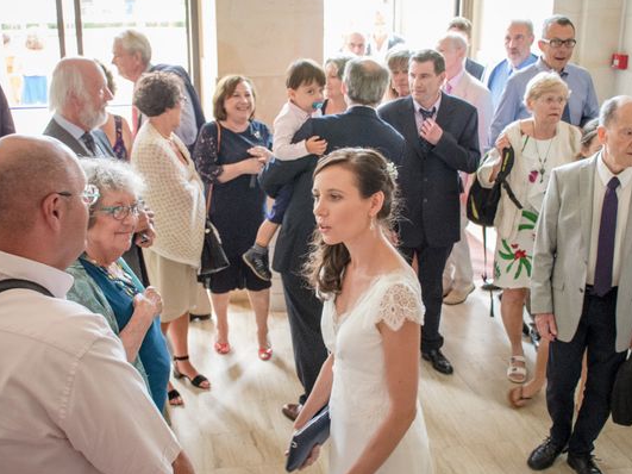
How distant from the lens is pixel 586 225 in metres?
2.92

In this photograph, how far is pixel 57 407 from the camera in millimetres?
1276

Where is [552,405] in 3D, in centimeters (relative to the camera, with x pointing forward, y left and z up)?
(322, -104, -74)

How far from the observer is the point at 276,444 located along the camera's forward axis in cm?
344

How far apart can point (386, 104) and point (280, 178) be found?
38.4 inches

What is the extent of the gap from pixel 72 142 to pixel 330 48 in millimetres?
6079

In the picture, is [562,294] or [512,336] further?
[512,336]

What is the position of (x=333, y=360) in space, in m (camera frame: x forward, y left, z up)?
(2.21, -0.05, -0.37)

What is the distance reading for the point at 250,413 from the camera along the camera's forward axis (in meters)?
3.70

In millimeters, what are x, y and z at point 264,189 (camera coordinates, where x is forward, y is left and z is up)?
(3378, 238, 219)

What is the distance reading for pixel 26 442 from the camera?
4.28ft

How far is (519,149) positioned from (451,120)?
0.38 m

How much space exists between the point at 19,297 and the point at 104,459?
0.34 metres

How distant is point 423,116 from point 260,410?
175 centimetres

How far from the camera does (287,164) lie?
319 cm

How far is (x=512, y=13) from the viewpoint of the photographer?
625cm

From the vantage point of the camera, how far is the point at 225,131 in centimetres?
396

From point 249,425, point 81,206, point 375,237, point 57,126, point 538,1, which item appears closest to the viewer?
point 81,206

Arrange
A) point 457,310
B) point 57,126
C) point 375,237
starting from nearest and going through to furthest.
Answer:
1. point 375,237
2. point 57,126
3. point 457,310

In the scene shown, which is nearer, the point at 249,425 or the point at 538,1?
the point at 249,425

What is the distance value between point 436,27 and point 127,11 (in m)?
3.21

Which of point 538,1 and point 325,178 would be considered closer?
point 325,178

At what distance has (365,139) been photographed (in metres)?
3.15
